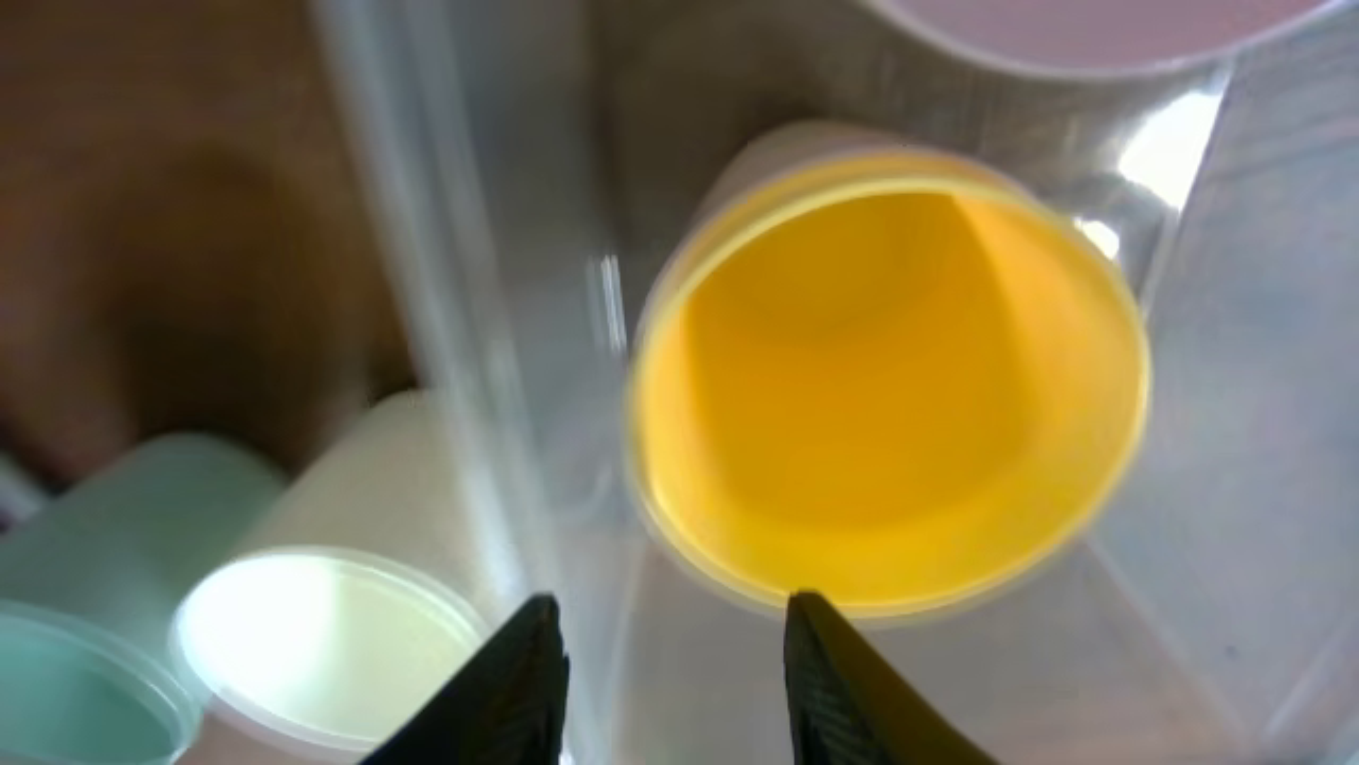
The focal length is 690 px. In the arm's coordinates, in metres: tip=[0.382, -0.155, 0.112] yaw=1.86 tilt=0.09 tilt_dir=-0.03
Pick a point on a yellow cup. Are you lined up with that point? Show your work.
Yellow cup: at (875, 470)
Going straight down, the gripper lands at: (681, 529)
Gap right in the image ~ 0.034 m
Gap up in the image ~ 0.000 m
Image right, in the arm's axes = (cos(yaw), sin(yaw)) = (cos(1.86), sin(1.86)) = (-0.285, 0.958)
Image up, in the arm's axes = (-sin(yaw), cos(yaw)) = (-0.958, -0.285)
Move = gap right * image right + gap up * image up = 0.034 * (-0.285, 0.958) + 0.000 * (-0.958, -0.285) = (-0.010, 0.033) m
New position = tip + move = (0.382, -0.155) + (-0.010, 0.033) = (0.372, -0.122) m
Length of the move = sqrt((-0.010)**2 + 0.033**2) = 0.034 m
Lined up (within 0.02 m)? 0.034 >= 0.02, so no
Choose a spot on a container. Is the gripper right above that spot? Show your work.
Container: at (107, 559)
Going straight down, the gripper lands at: (681, 529)
Gap right in the image ~ -0.157 m
Gap up in the image ~ -0.058 m
Image right, in the arm's axes = (cos(yaw), sin(yaw)) = (cos(1.86), sin(1.86)) = (-0.285, 0.958)
Image up, in the arm's axes = (-sin(yaw), cos(yaw)) = (-0.958, -0.285)
Move = gap right * image right + gap up * image up = -0.157 * (-0.285, 0.958) + (-0.058) * (-0.958, -0.285) = (0.100, -0.134) m
New position = tip + move = (0.382, -0.155) + (0.100, -0.134) = (0.482, -0.289) m
Length of the move = sqrt(0.100**2 + (-0.134)**2) = 0.167 m
Lined up (within 0.02 m)? 0.167 >= 0.02, so no
